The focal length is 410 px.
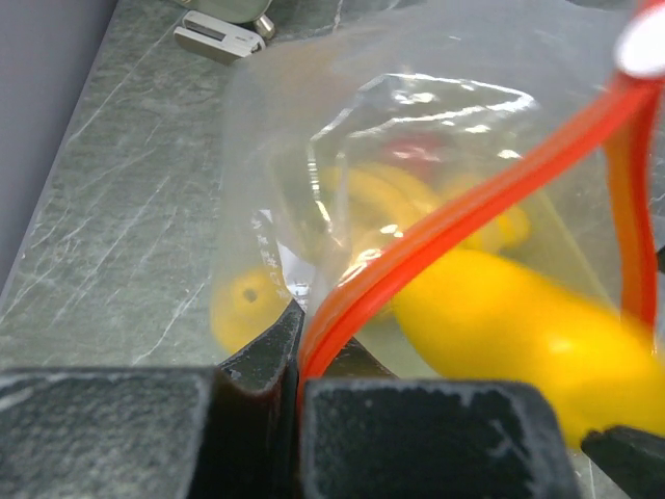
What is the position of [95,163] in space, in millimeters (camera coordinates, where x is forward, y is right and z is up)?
(453, -265, 100)

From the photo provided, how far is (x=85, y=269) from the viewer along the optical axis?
1.375 ft

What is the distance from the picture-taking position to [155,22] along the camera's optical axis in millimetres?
505

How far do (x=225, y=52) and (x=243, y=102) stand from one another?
5.8cm

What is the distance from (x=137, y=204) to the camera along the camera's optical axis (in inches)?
17.23

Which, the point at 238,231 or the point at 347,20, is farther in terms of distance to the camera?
the point at 347,20

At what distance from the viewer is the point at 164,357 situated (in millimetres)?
393

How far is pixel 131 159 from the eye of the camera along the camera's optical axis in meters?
0.453

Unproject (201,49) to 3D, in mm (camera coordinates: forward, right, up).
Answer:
(477, -154, 240)

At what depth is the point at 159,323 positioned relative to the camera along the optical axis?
1.318 ft

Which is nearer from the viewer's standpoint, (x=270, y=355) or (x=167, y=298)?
(x=270, y=355)

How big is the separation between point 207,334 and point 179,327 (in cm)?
2.9

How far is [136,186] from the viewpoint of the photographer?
0.443 m

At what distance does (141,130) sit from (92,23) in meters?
0.185

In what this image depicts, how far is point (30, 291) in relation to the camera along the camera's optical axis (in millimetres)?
415

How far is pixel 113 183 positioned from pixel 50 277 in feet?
0.385

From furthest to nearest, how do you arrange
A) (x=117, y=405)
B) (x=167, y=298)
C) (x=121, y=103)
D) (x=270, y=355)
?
(x=121, y=103) > (x=167, y=298) > (x=270, y=355) > (x=117, y=405)

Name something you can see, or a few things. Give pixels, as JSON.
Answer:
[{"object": "zipper", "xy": [468, 208]}]
